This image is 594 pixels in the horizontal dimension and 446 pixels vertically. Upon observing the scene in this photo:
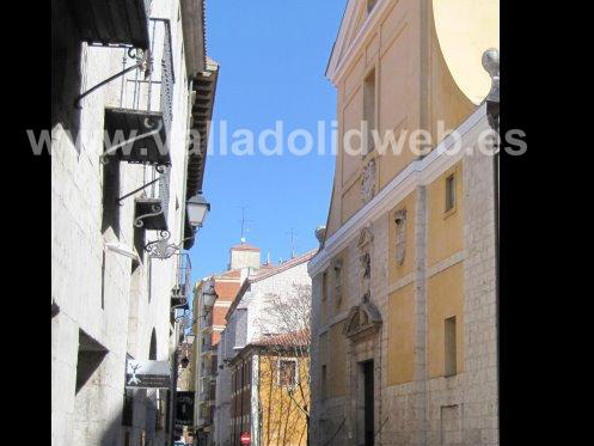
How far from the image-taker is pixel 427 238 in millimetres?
23096

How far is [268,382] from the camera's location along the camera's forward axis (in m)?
48.2

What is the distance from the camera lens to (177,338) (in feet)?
94.5

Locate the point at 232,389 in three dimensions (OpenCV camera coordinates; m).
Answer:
(-4.17, 10.72, 58.53)

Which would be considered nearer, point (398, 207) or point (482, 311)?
point (482, 311)

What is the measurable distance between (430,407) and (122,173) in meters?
13.8

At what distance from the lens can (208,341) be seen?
257 ft

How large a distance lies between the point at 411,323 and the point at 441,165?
4.15 meters

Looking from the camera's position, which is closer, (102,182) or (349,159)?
(102,182)

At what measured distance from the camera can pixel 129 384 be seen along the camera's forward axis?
37.1 feet

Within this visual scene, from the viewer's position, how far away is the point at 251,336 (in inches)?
2140

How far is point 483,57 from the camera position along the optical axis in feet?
65.2

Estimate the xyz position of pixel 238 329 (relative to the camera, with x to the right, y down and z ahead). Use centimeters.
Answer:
(-377, 685, 5843)

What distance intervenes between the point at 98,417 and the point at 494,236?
11.7 m

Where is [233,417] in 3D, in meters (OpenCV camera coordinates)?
(-4.00, 12.31, 57.30)

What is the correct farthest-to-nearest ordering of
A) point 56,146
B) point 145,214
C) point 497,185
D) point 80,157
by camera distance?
point 497,185
point 145,214
point 80,157
point 56,146

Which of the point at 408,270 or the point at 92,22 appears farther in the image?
the point at 408,270

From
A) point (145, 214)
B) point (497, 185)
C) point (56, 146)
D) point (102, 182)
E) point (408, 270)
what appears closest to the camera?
point (56, 146)

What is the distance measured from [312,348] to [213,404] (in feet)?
128

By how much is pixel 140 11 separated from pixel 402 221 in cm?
1909

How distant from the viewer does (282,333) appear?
53.7 m

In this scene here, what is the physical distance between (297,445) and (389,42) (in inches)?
1065

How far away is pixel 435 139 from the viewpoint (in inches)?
907
